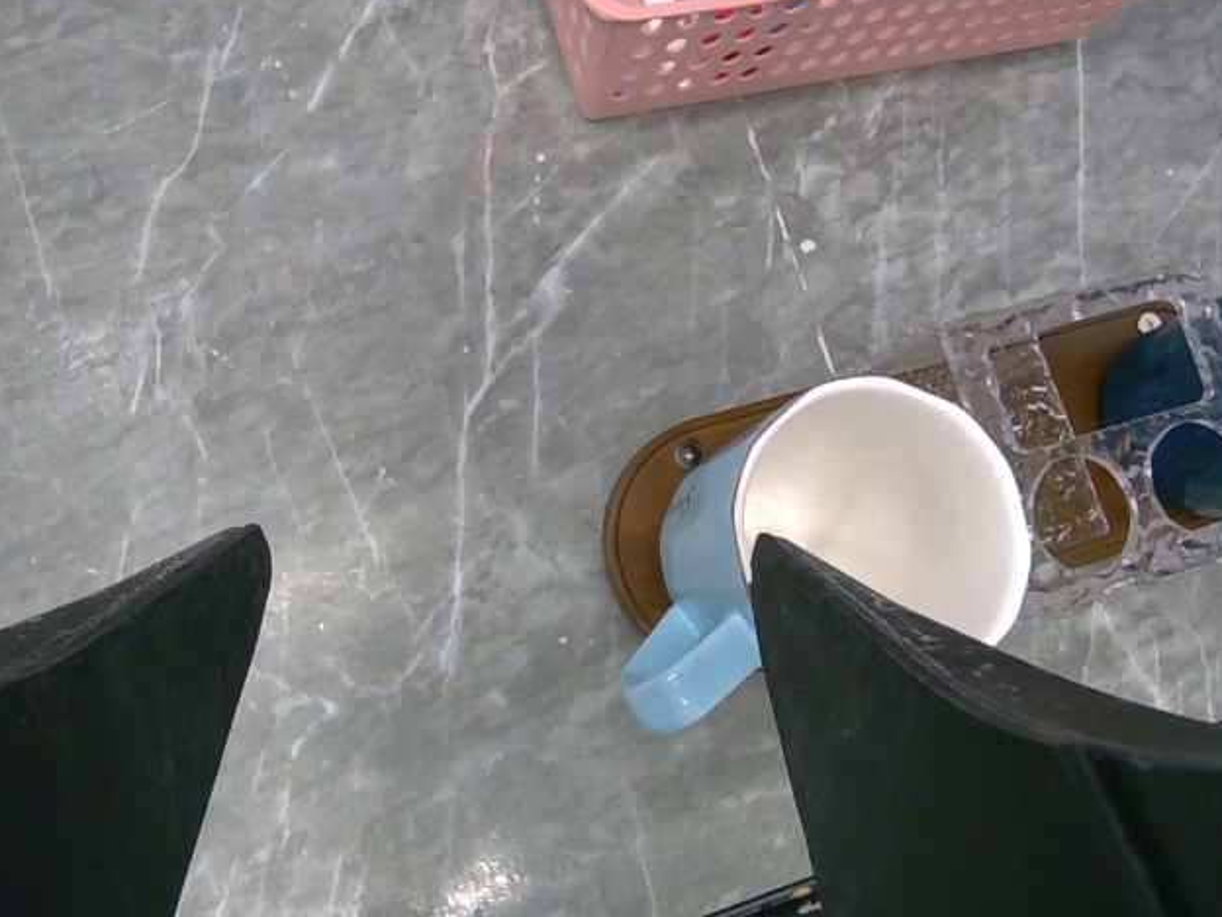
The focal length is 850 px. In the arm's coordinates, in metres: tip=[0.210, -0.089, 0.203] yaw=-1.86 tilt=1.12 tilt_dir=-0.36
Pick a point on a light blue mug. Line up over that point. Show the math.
Light blue mug: at (868, 475)
Spot straight below the gripper: (452, 602)
Gap right in the image ≈ 0.114 m
Gap up in the image ≈ 0.033 m
Image right, in the arm's axes = (cos(yaw), sin(yaw)) = (cos(-1.86), sin(-1.86)) = (-0.285, -0.958)
Image up, in the arm's axes = (-sin(yaw), cos(yaw)) = (0.958, -0.285)
Move = gap right * image right + gap up * image up = 0.114 * (-0.285, -0.958) + 0.033 * (0.958, -0.285) = (-0.001, -0.119) m
New position = tip + move = (0.210, -0.089) + (-0.001, -0.119) = (0.209, -0.208) m
Distance to move = sqrt((-0.001)^2 + (-0.119)^2) = 0.119 m
Lined up already (within 0.02 m)? 0.119 >= 0.02, so no
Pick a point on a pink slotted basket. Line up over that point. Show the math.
Pink slotted basket: at (678, 53)
Spot straight below the gripper: (452, 602)
Gap right in the image ≈ 0.080 m
Gap up in the image ≈ 0.216 m
Image right, in the arm's axes = (cos(yaw), sin(yaw)) = (cos(-1.86), sin(-1.86)) = (-0.285, -0.958)
Image up, in the arm's axes = (-sin(yaw), cos(yaw)) = (0.958, -0.285)
Move = gap right * image right + gap up * image up = 0.080 * (-0.285, -0.958) + 0.216 * (0.958, -0.285) = (0.184, -0.138) m
New position = tip + move = (0.210, -0.089) + (0.184, -0.138) = (0.394, -0.227) m
Distance to move = sqrt(0.184^2 + (-0.138)^2) = 0.230 m
Lined up already (within 0.02 m)? 0.230 >= 0.02, so no
